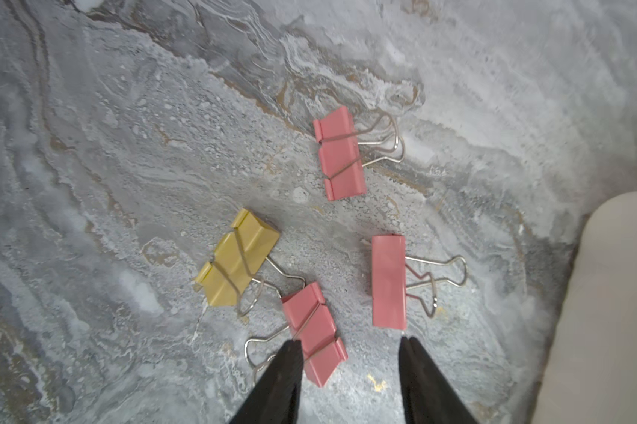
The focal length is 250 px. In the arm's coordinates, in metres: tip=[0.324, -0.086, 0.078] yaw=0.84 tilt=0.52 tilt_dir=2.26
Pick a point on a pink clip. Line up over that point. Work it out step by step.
Pink clip: pixel (313, 327)
Spot straight below the gripper: (341, 291)
Offset right in the picture ≈ -0.017 m
Offset up in the picture ≈ -0.015 m
Picture right, in the arm's axes = (cos(yaw), sin(yaw)) = (cos(0.84), sin(0.84)) = (0.667, 0.745)
Picture up, in the arm's axes = (-sin(yaw), cos(yaw)) = (-0.745, 0.667)
Move = offset right × picture right + offset up × picture up = -0.017 × (0.667, 0.745) + (-0.015) × (-0.745, 0.667) = (0.000, -0.023) m
Goal = tip + move = (0.324, -0.086) + (0.000, -0.023) = (0.324, -0.109) m
Distance to move = √(0.000² + (-0.023)²) = 0.023 m
Already lined up (within 0.02 m)? 0.023 ≥ 0.02, so no
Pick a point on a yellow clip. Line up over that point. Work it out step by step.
Yellow clip: pixel (222, 277)
Spot straight below the gripper: (341, 291)
Offset right in the picture ≈ -0.066 m
Offset up in the picture ≈ 0.014 m
Picture right, in the arm's axes = (cos(yaw), sin(yaw)) = (cos(0.84), sin(0.84)) = (0.667, 0.745)
Picture up, in the arm's axes = (-sin(yaw), cos(yaw)) = (-0.745, 0.667)
Move = offset right × picture right + offset up × picture up = -0.066 × (0.667, 0.745) + 0.014 × (-0.745, 0.667) = (-0.054, -0.040) m
Goal = tip + move = (0.324, -0.086) + (-0.054, -0.040) = (0.270, -0.126) m
Distance to move = √((-0.054)² + (-0.040)²) = 0.067 m
Already lined up (within 0.02 m)? 0.067 ≥ 0.02, so no
